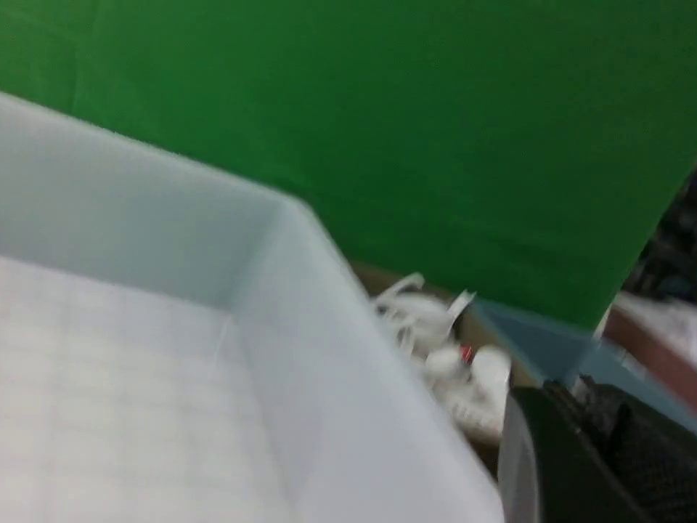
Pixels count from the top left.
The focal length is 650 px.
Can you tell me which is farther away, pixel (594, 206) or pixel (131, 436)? Pixel (594, 206)
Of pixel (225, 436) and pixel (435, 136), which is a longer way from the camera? Pixel (435, 136)
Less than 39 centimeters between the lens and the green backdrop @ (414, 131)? No
